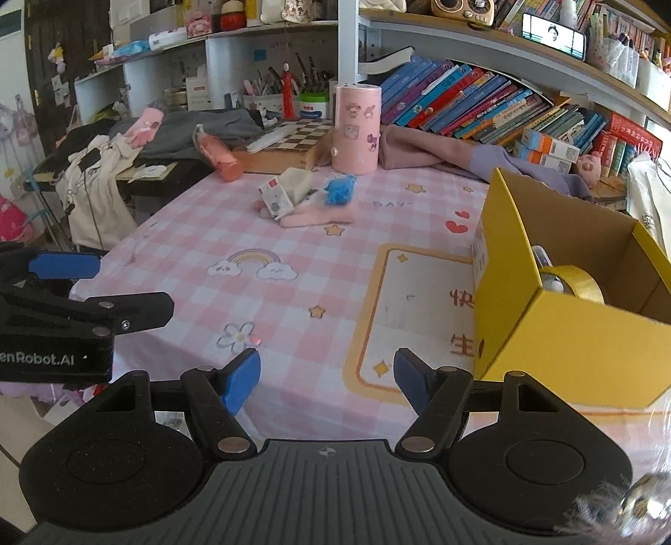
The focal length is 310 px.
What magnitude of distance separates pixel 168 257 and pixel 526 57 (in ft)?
2.743

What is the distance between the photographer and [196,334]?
0.271 meters

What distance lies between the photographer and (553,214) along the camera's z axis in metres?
0.298

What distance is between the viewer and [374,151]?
517mm

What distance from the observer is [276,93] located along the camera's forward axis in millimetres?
783

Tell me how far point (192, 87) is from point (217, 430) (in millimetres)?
1026

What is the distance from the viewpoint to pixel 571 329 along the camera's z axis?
0.156 metres

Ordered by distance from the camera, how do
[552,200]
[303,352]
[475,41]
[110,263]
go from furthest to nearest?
[475,41] > [110,263] > [552,200] > [303,352]

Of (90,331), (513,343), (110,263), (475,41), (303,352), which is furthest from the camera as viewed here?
(475,41)

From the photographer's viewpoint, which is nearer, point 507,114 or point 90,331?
point 90,331

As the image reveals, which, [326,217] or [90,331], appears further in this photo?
[326,217]

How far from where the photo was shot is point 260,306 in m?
0.298

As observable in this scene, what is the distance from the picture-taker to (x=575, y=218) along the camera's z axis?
28.8 cm

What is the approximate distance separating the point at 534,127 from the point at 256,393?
2.519 feet

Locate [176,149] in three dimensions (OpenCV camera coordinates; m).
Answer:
(-0.315, -0.274, 0.573)

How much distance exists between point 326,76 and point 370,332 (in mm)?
800

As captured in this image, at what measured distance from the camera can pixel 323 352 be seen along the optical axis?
0.260m

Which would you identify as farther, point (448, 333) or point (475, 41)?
point (475, 41)

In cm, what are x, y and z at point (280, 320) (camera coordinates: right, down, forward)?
(-4.1, 3.9, 28.6)

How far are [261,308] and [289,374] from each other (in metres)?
0.079

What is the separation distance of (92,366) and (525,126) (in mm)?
810

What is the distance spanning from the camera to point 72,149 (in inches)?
23.53

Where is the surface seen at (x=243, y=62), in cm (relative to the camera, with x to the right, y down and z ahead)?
(-25.9, -69.0, 80.0)
